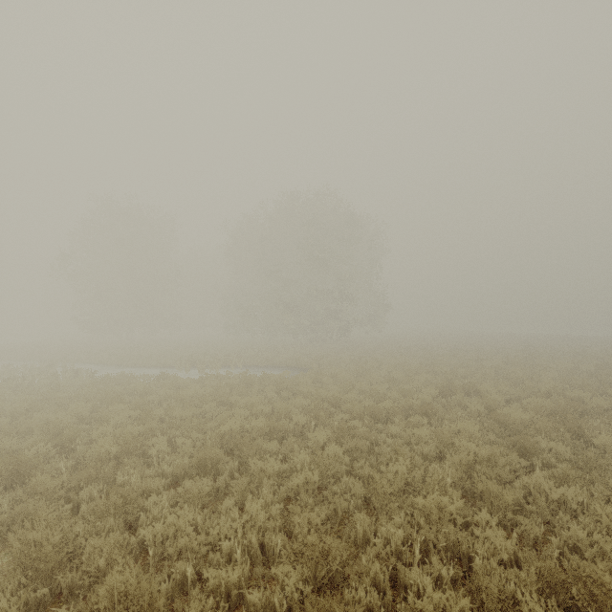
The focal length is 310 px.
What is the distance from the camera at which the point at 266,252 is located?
34281mm

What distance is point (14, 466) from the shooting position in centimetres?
590

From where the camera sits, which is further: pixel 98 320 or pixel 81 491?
pixel 98 320

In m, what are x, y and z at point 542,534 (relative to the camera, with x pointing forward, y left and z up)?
(4.70, -3.63, -3.50)

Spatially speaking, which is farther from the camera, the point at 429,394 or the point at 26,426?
the point at 429,394

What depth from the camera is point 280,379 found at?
13828mm

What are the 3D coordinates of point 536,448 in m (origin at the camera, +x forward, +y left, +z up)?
(6.81, -5.14, -3.18)

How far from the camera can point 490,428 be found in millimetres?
8211

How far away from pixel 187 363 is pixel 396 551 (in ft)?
56.3

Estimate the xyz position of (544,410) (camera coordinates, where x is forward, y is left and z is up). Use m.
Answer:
(8.96, -6.99, -3.07)

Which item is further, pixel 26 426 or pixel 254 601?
pixel 26 426

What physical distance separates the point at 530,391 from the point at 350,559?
36.8 feet

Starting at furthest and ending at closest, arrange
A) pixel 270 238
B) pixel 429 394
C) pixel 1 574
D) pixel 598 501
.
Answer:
pixel 270 238, pixel 429 394, pixel 598 501, pixel 1 574

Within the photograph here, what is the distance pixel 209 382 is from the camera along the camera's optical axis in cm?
1385

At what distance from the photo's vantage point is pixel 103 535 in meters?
4.07

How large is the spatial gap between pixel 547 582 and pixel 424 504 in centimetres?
166

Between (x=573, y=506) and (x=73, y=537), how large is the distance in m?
7.57

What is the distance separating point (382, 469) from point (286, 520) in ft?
6.70

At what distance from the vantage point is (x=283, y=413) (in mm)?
9273

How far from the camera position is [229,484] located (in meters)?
5.97

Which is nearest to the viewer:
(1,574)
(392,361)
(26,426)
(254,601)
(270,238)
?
(254,601)
